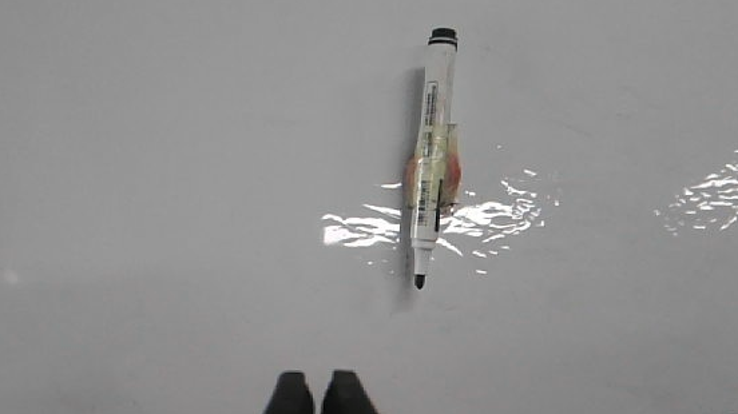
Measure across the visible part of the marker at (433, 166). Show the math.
True span ≈ 11.4 cm
Edge pixels: (433, 31), (433, 250)
Apparent span = 250 − 31 = 219 px
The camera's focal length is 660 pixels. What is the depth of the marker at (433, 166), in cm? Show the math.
Distance from the camera = focal length × true span ÷ apparent span = 660 × 11.4 ÷ 219 = 34.4 cm
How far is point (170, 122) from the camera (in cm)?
35.9
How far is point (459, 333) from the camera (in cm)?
35.9
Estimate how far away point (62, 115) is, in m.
0.357
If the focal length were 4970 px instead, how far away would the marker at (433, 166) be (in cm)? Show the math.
Distance from the camera = focal length × true span ÷ apparent span = 4970 × 11.4 ÷ 219 = 258.7 cm
